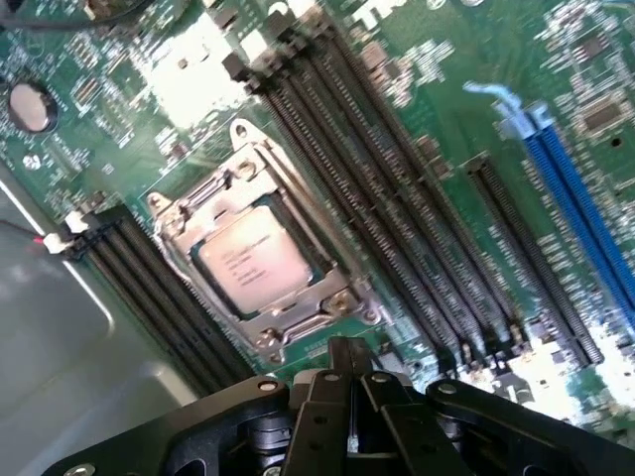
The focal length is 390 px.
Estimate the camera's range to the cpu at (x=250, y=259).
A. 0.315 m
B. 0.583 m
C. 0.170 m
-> C
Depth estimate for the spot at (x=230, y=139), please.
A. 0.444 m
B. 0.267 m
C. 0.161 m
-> C
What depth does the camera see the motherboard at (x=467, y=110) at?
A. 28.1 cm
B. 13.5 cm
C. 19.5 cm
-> B
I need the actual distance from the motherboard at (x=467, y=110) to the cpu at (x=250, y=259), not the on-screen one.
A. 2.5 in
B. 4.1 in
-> B
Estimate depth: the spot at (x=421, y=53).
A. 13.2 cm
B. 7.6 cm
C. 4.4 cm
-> A
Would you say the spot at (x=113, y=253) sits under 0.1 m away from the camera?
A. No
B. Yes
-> A
